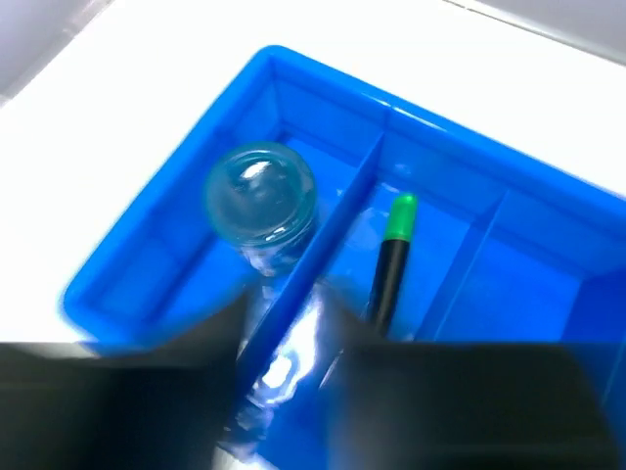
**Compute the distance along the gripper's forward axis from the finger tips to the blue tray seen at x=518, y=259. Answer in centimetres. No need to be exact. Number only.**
8

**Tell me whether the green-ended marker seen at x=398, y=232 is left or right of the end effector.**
right

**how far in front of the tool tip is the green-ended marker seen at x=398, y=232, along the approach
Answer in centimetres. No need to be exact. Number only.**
9

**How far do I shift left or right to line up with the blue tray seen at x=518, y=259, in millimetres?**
right: 154

